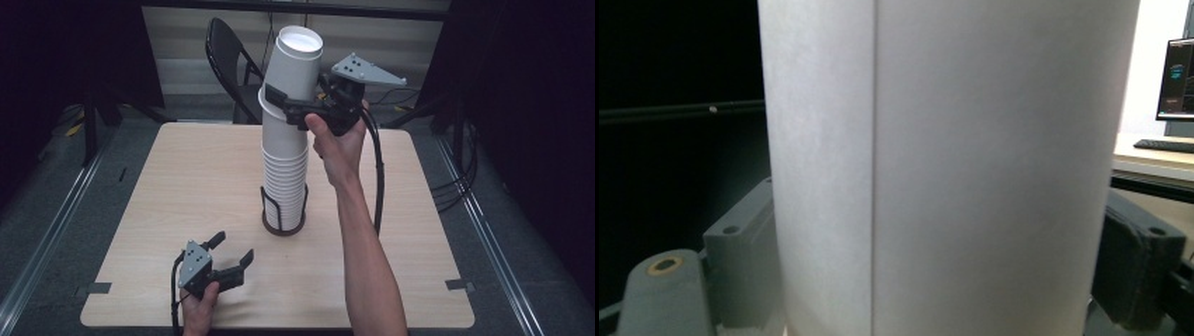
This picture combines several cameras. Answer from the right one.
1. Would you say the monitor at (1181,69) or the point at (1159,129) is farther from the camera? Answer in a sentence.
That would be the point at (1159,129).
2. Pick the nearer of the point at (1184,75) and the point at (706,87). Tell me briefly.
The point at (706,87).
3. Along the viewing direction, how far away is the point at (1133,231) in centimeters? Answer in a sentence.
Its depth is about 6.6 cm.
